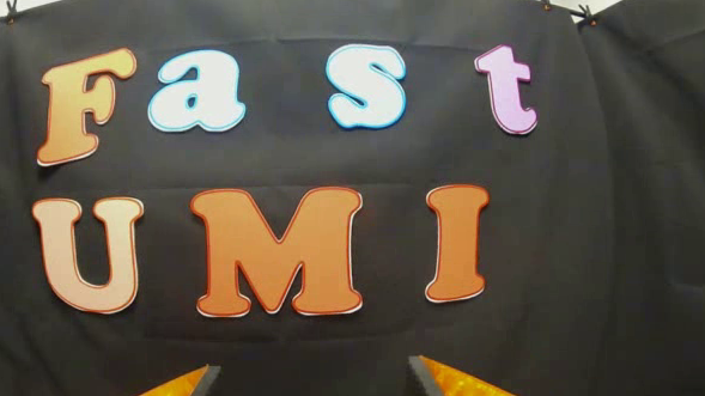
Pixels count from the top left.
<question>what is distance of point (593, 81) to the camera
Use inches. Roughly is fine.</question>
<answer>~44 inches.</answer>
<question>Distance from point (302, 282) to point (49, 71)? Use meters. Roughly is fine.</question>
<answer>~0.96 meters.</answer>
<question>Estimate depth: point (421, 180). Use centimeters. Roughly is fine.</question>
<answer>~90 centimeters.</answer>
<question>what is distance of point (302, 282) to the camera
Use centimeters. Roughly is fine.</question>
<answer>~82 centimeters.</answer>
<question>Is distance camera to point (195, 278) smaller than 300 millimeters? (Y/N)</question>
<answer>N.</answer>
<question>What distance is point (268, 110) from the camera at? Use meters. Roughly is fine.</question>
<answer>~0.86 meters.</answer>
